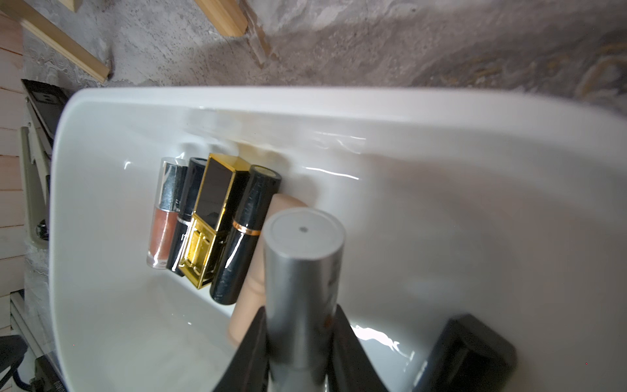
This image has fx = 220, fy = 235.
**I wonder if the point at (218,102) is further away from the camera than the point at (253,250). Return JSON.**
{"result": false}

**I wonder if the point at (196,252) is further away from the camera than the point at (453,54). Return JSON.**
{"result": true}

**I wonder if the point at (214,75) is further away from the camera than the point at (557,46). Return JSON.**
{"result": true}

**Kindly provide the distance between the point at (196,252) and the point at (453,54). [inches] Return JSON.**
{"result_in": 6.3}

**What depth would a depth sensor at the camera report for the point at (516,49) (inches)? Return JSON.**
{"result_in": 3.2}

